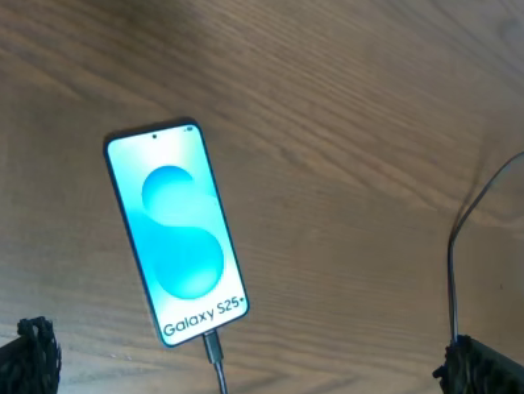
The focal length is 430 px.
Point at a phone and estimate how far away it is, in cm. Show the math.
Position in the image: (156, 153)
Opposite edges: (147, 125), (206, 331)
Size in pixels = √((206 − 147)² + (331 − 125)²) = 214 px
Real size ≈ 16.1 cm
Depth = focal length × real size ÷ size in pixels = 430 × 16.1 ÷ 214 = 32.4 cm
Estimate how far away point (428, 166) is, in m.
0.463
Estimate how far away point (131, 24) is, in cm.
31.7
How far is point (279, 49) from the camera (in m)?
0.380
